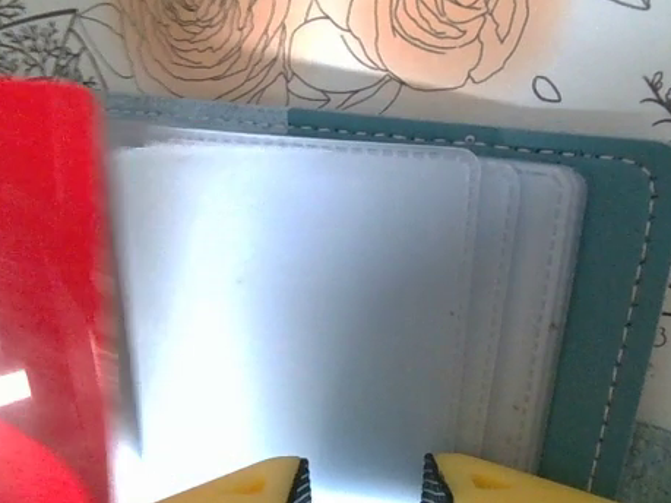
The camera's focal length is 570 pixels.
Work out how far point (459, 496) is from the camera's viewpoint.
A. 2 cm
B. 3 cm
C. 5 cm
D. 7 cm
D. 7 cm
Point (519, 114) is how far from point (332, 62)? Roughly is fine.
3 cm
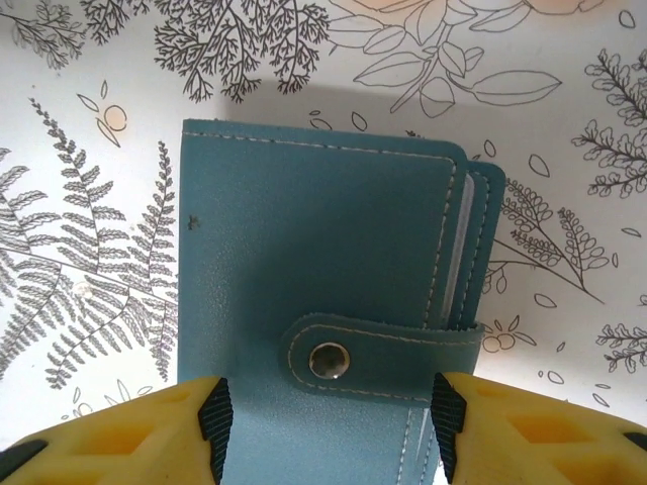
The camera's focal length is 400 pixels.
Work out how far the card holder at (324, 263) is from the camera's viewpoint.
A. 17 cm
B. 5 cm
C. 9 cm
C. 9 cm
The card holder at (324, 263) is how far from point (116, 366)?
A. 9 cm
B. 2 cm
C. 5 cm
A. 9 cm
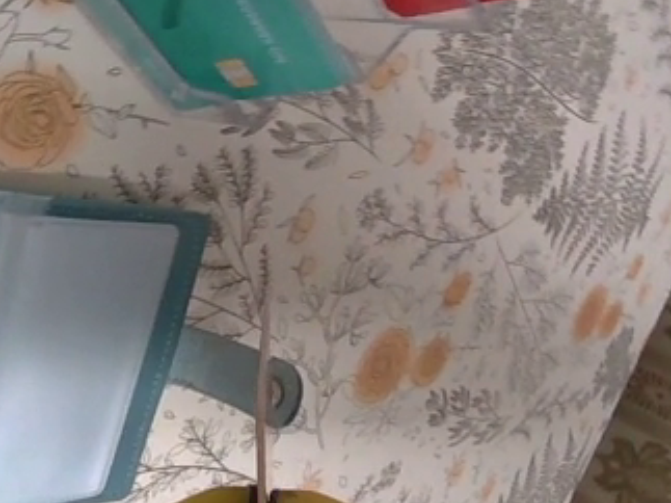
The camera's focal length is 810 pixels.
Work out how far point (30, 96) is from the camera's viewpoint.
A. 20 cm
B. 45 cm
C. 30 cm
A. 20 cm
Point (524, 414) is how far from point (630, 289)?
A. 8 cm
B. 30 cm
C. 19 cm
D. 13 cm
D. 13 cm
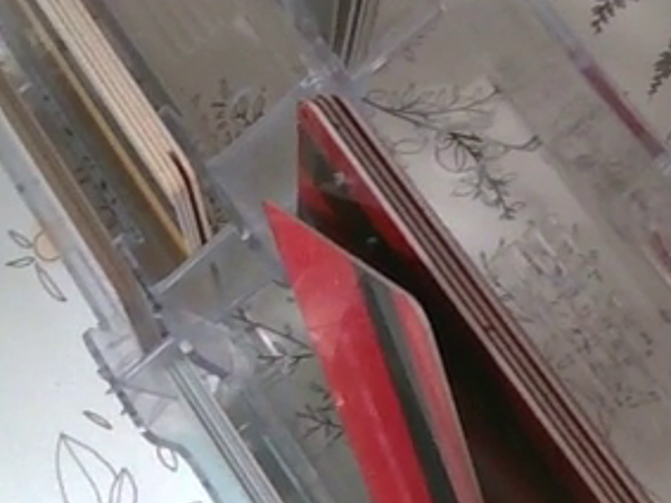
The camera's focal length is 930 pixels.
Work out how far point (548, 466) is from the camera's viewpoint.
A. 19 cm
B. 36 cm
C. 71 cm
D. 10 cm
D. 10 cm
Point (615, 115) is how far from point (548, 466)?
A. 17 cm
B. 11 cm
C. 5 cm
D. 7 cm
B. 11 cm
